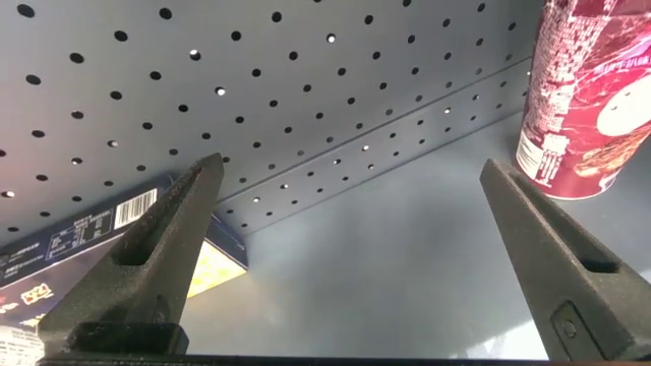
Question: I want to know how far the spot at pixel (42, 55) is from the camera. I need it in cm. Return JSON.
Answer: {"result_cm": 15.6}

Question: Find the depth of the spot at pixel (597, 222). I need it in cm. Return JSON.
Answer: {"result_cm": 23.4}

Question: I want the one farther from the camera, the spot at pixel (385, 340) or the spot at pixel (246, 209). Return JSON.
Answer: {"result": "spot at pixel (246, 209)"}

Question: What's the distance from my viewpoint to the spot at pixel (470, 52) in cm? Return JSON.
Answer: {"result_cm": 23.8}

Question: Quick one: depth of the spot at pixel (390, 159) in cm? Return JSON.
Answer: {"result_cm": 29.3}

